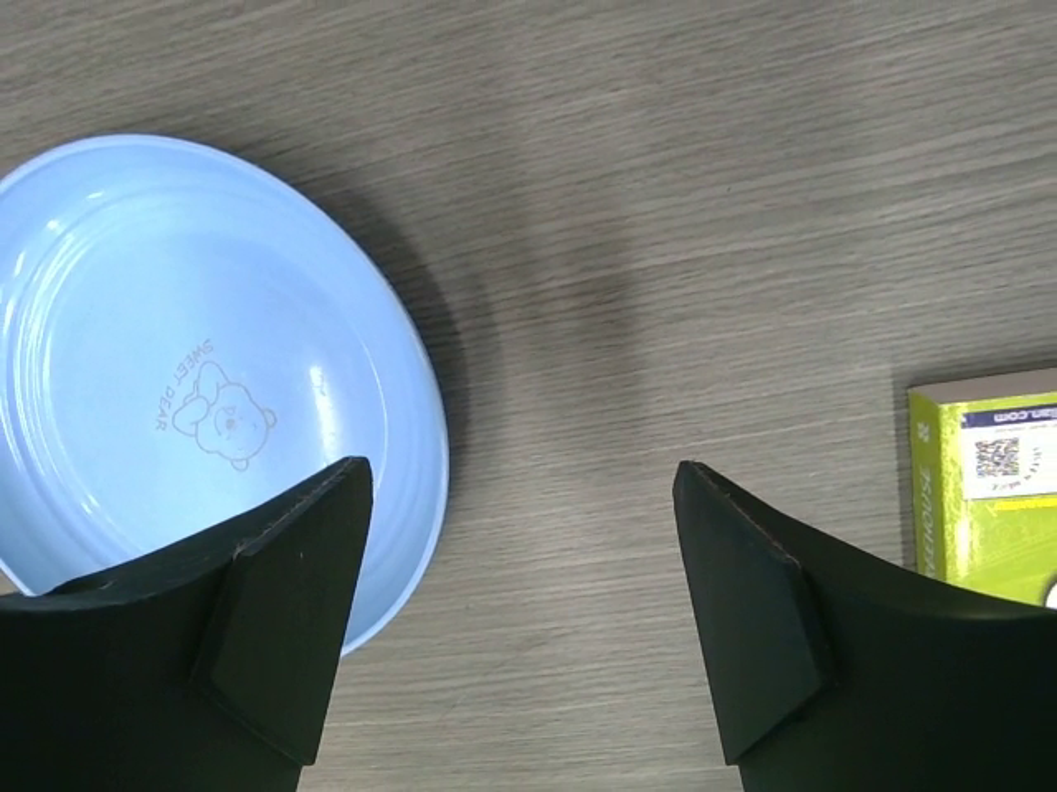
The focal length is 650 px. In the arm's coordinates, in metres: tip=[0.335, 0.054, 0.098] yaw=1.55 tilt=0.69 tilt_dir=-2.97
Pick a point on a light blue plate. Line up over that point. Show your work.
Light blue plate: pixel (203, 345)
Going straight down, the gripper lands at: (560, 400)
Gap right in the image ≈ -0.131 m
Gap up in the image ≈ 0.017 m
Image right, in the arm's axes = (cos(yaw), sin(yaw)) = (cos(1.55), sin(1.55)) = (0.021, 1.000)
Image up, in the arm's axes = (-sin(yaw), cos(yaw)) = (-1.000, 0.021)
Move = gap right * image right + gap up * image up = -0.131 * (0.021, 1.000) + 0.017 * (-1.000, 0.021) = (-0.020, -0.131) m
Target = tip + move = (0.335, 0.054) + (-0.020, -0.131) = (0.315, -0.077) m
Distance to move = sqrt((-0.020)^2 + (-0.131)^2) = 0.133 m
Lined up already (within 0.02 m)? 0.133 >= 0.02, so no
